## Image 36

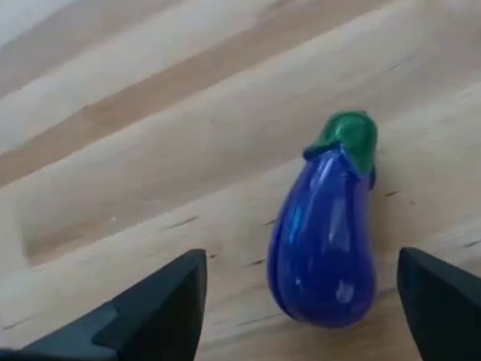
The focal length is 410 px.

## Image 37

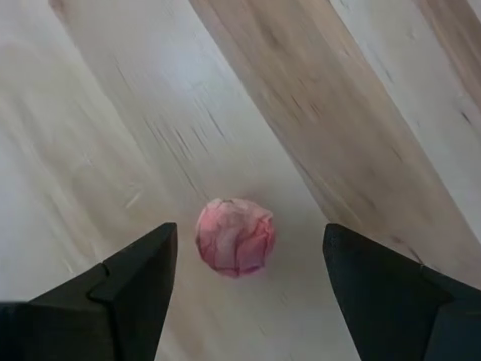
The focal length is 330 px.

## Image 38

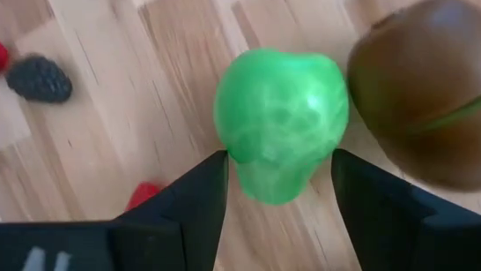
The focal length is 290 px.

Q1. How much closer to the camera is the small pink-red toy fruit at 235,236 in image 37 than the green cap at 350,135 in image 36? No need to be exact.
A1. 0.03 meters

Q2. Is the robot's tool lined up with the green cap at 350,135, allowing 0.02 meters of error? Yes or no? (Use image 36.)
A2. no

